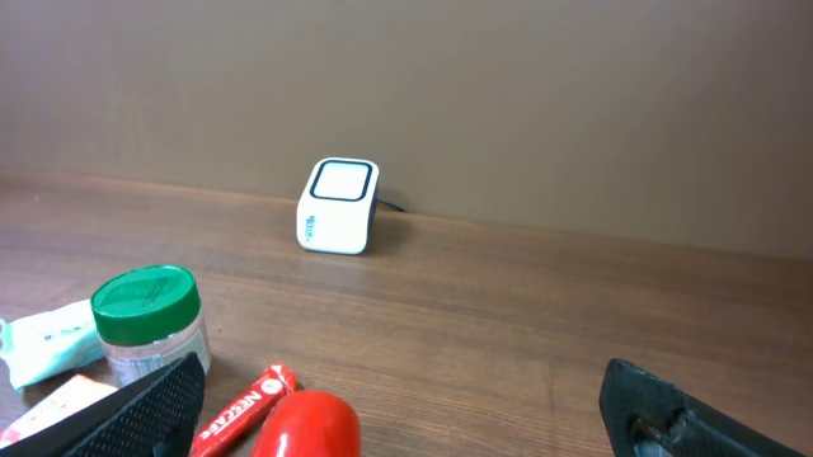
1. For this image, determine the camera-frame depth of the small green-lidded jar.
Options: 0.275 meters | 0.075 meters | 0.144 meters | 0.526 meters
0.275 meters
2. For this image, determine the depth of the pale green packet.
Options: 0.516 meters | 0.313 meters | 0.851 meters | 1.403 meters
0.313 meters
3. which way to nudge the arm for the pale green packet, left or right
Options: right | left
left
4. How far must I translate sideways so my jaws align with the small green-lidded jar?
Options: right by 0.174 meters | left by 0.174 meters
left by 0.174 meters
